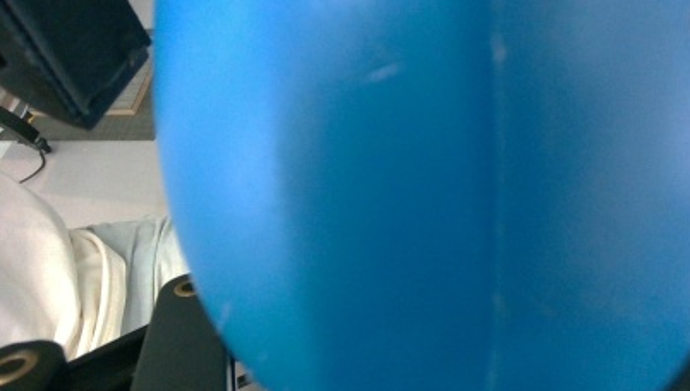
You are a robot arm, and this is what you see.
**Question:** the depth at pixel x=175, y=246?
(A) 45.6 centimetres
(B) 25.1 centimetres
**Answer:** A

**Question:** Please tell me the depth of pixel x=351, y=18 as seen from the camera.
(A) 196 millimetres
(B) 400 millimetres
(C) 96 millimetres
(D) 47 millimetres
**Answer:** D

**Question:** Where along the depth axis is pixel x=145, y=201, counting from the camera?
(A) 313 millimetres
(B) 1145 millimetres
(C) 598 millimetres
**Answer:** B

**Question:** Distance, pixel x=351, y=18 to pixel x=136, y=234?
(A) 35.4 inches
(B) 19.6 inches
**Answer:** B

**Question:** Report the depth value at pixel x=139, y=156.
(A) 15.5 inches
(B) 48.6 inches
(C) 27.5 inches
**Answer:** B

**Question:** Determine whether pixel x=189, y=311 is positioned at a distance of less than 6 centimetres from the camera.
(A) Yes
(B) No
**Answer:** B

